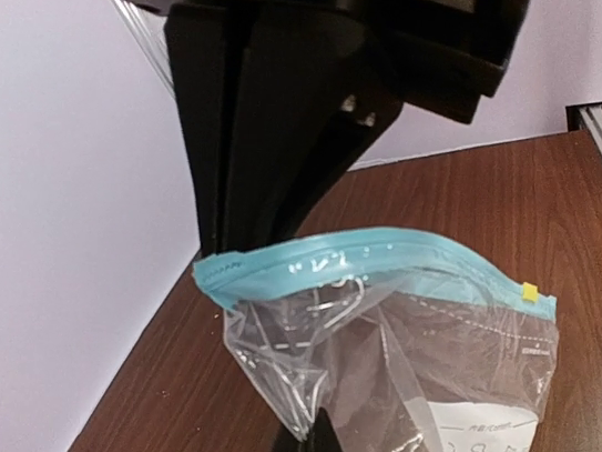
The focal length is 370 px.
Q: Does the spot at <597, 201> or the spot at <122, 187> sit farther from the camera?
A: the spot at <122, 187>
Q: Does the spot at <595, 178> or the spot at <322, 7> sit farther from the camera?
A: the spot at <595, 178>
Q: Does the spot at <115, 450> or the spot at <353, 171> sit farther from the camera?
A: the spot at <353, 171>
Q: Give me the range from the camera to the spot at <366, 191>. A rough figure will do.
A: 60 cm
